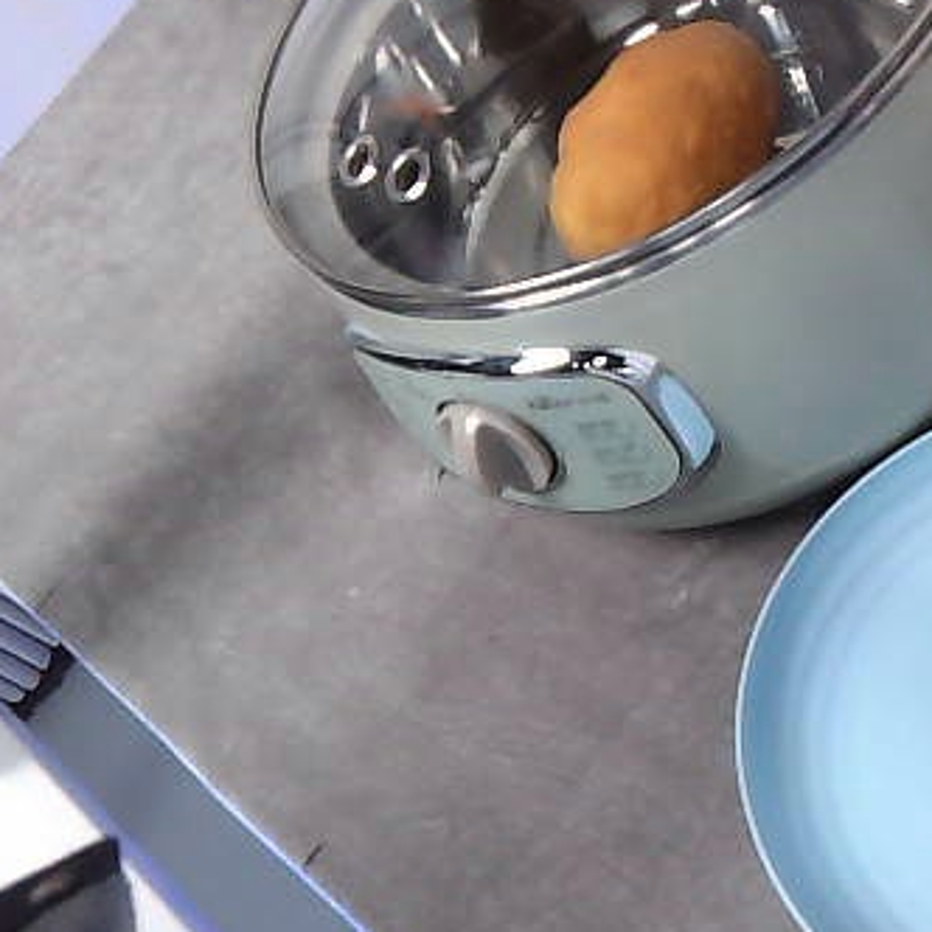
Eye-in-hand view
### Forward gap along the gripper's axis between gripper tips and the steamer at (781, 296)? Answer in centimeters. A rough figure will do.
Around 23 cm.

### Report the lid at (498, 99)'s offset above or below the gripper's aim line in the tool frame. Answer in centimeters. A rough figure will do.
8 cm up.

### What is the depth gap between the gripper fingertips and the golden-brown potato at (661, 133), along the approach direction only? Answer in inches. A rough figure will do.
Around 12 in.

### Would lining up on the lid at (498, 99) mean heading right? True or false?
False.

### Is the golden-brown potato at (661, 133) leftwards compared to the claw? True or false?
False.

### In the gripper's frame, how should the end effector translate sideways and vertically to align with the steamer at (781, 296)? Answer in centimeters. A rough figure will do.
5 cm right / 3 cm up.

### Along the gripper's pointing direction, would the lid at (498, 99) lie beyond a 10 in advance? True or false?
True.

